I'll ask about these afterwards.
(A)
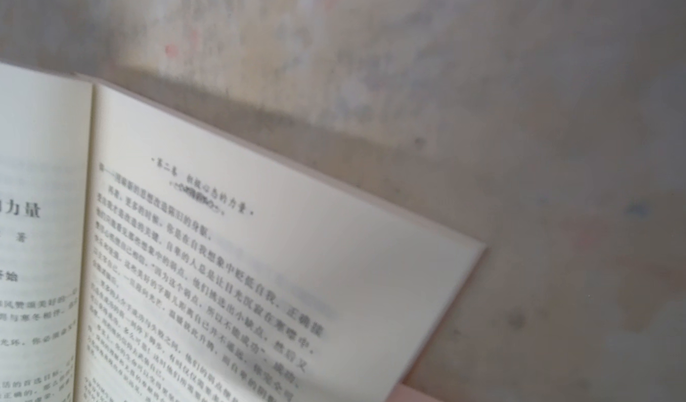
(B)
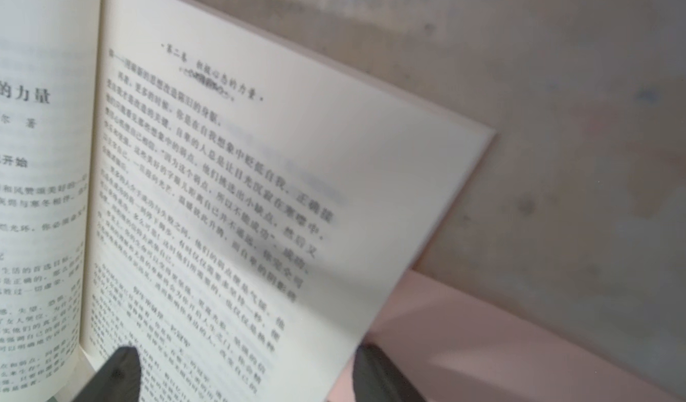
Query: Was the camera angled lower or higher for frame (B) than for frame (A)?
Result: Lower.
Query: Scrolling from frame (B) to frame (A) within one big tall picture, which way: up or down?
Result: Up.
